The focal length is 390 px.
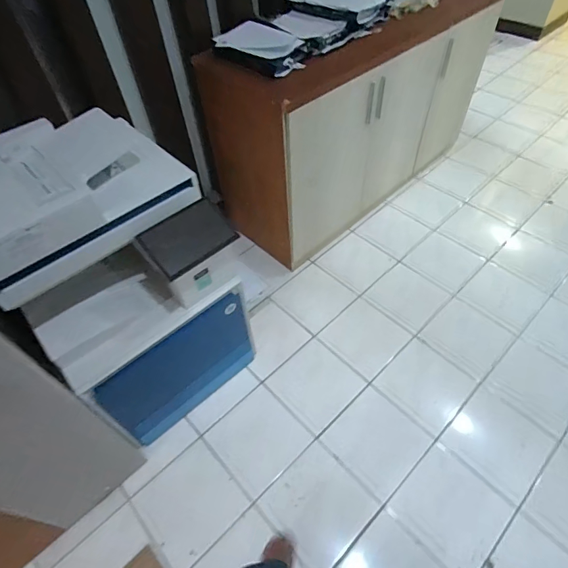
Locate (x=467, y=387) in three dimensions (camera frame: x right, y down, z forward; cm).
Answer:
(71.7, 40.5, 151.8)

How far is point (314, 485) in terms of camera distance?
1.37 metres

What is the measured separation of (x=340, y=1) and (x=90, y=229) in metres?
1.46

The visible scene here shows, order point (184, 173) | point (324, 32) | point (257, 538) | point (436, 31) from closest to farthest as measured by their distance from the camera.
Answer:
point (184, 173), point (257, 538), point (324, 32), point (436, 31)

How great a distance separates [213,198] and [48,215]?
1224 mm

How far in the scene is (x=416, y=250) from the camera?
2059 millimetres

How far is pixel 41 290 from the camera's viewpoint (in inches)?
42.08

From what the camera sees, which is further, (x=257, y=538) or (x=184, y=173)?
(x=257, y=538)

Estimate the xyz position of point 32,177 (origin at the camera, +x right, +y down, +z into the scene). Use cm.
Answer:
(-68.7, -29.2, 105.9)

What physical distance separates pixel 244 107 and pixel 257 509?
1538 mm

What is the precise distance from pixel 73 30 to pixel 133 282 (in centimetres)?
82.7

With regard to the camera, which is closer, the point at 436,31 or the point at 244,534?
the point at 244,534

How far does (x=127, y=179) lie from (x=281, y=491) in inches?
45.18

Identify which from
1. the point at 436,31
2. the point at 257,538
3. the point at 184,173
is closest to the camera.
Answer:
the point at 184,173

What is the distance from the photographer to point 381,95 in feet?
5.33

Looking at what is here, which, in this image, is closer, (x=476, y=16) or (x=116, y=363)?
(x=116, y=363)

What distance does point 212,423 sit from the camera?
1517mm

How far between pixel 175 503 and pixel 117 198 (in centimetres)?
106.6

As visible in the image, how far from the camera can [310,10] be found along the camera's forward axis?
167.1 centimetres

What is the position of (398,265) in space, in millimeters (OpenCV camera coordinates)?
(582, -96, 1978)

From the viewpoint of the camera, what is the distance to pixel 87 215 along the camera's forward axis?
0.98 meters

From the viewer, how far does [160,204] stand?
1.11 m

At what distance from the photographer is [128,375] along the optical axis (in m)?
1.18
